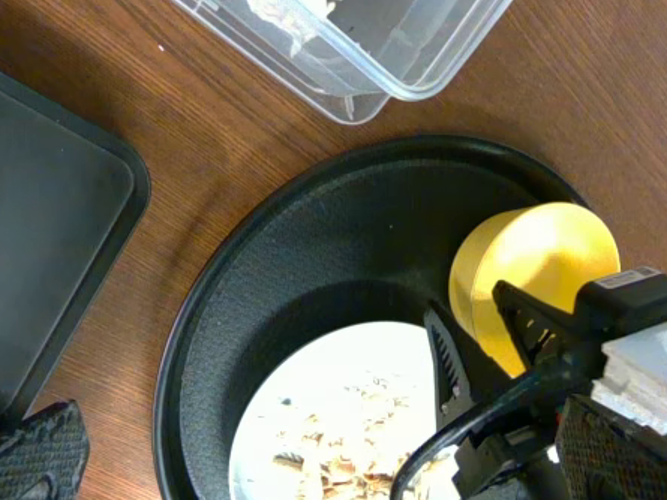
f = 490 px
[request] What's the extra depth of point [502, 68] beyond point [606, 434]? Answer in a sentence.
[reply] Depth-wise, point [502, 68] exceeds point [606, 434] by 25.7 cm.
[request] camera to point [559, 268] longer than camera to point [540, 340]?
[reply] yes
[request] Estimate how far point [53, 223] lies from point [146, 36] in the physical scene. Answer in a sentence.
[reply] The 3D distance between point [146, 36] and point [53, 223] comes to 11.4 cm.
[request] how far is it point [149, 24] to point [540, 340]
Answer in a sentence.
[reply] Measured in 3D, the distance from point [149, 24] to point [540, 340] is 28.4 cm.
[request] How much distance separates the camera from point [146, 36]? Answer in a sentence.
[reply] Along the camera's viewing axis, point [146, 36] is 26.2 cm out.
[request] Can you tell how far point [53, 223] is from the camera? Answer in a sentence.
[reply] The range from the camera to point [53, 223] is 26.1 cm.
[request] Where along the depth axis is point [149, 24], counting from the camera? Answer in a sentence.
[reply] Point [149, 24] lies at roughly 26.2 cm from the camera.
